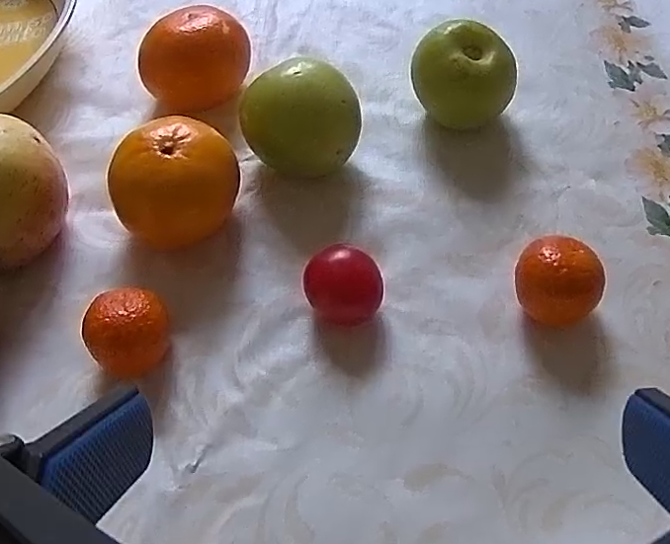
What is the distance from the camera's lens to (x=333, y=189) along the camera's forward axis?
0.329 meters

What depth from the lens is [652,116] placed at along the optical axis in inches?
13.64

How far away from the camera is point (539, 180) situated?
1.076ft

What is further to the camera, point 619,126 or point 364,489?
point 619,126

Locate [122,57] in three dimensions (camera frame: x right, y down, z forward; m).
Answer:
(-0.120, -0.118, 0.386)

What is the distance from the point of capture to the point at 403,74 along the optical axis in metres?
0.368

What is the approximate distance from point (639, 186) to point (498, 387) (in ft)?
0.414

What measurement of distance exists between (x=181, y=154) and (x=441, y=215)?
11.4 cm

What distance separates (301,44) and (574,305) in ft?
0.679

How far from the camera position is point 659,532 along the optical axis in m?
0.236

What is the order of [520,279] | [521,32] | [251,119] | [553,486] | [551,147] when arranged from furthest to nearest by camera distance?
[521,32]
[551,147]
[251,119]
[520,279]
[553,486]

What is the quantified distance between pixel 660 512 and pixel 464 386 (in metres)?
0.089

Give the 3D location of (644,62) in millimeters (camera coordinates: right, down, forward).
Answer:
(170, -114, 369)

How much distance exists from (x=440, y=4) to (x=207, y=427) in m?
0.271

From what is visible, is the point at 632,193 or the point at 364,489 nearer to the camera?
the point at 364,489

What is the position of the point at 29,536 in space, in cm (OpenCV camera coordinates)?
(-3.3, 2.9, 7.0)

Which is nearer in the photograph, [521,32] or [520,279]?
[520,279]

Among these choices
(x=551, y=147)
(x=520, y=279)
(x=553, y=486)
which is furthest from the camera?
(x=551, y=147)

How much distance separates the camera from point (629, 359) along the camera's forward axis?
277 mm

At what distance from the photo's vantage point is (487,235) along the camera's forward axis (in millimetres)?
313

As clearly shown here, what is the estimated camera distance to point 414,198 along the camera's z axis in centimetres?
32.4

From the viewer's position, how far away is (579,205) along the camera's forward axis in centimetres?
31.8

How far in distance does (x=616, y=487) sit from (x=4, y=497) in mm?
228
